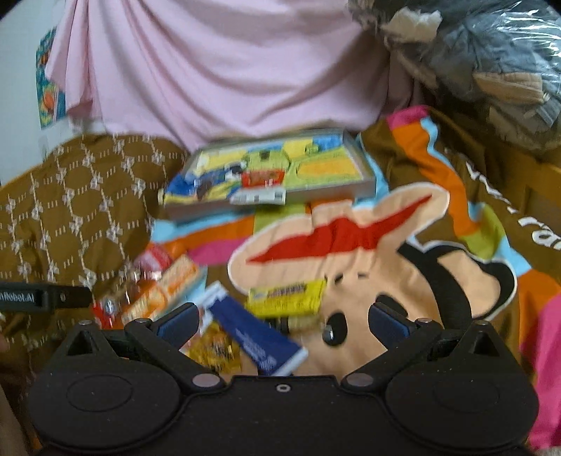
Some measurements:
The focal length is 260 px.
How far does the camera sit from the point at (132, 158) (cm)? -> About 44.8 centimetres
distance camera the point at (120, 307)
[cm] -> About 29.8 centimetres
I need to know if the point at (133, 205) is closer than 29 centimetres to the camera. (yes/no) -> No
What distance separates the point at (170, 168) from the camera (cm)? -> About 50.3 centimetres
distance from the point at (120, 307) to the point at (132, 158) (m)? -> About 0.311 metres
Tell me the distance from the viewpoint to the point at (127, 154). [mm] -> About 450 millimetres
